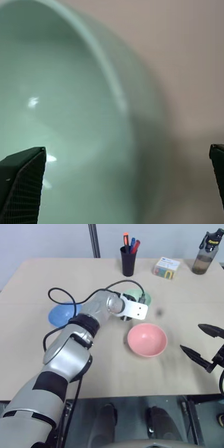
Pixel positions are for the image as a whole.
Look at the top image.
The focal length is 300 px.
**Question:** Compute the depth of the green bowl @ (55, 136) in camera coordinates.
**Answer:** approximately 195mm

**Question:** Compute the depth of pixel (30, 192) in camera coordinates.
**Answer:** approximately 82mm

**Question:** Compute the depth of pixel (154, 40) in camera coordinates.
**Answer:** approximately 139mm

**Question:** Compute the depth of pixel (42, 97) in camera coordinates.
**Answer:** approximately 192mm

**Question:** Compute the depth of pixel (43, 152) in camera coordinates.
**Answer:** approximately 97mm

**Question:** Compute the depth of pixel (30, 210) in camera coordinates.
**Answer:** approximately 81mm

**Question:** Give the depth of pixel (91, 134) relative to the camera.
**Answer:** approximately 174mm

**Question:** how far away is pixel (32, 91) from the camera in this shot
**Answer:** approximately 192mm

